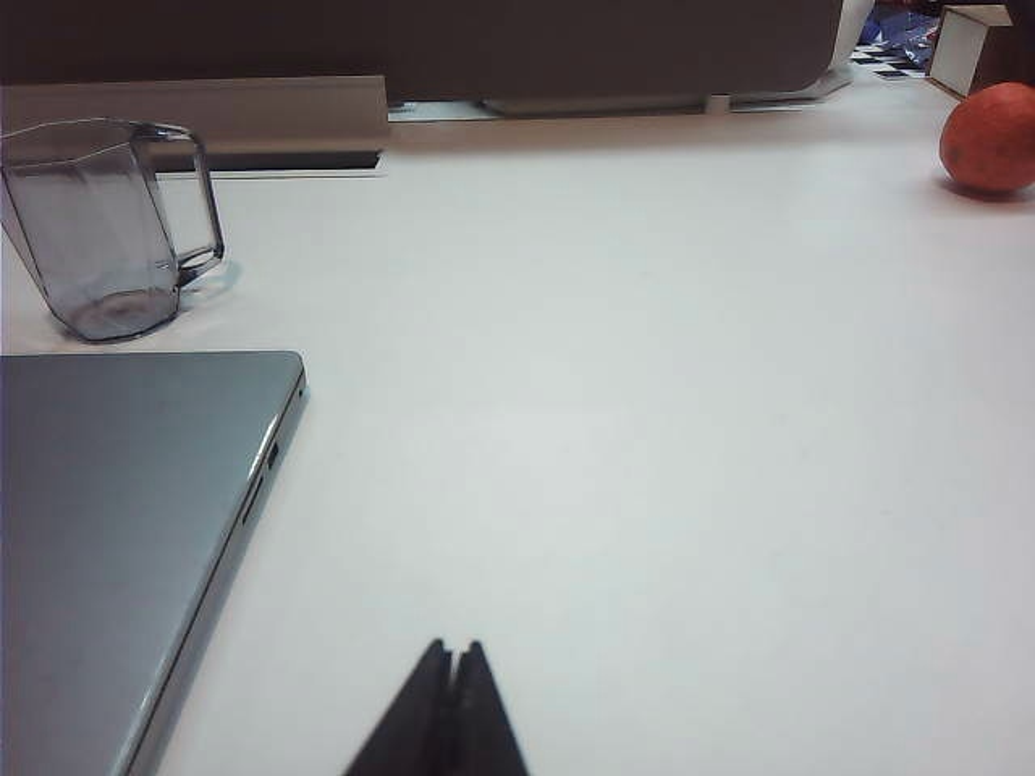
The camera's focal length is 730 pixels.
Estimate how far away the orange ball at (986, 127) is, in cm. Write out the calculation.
True span ≈ 7.3 cm
Opposite edges: (986, 88), (986, 193)
Span in pixels = 193 - 88 = 105 px
Depth = focal length × true span / span in pixels = 730 × 7.3 / 105 = 50.8 cm
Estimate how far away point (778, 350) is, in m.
0.39
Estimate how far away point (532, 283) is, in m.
0.45
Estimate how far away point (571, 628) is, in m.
0.25
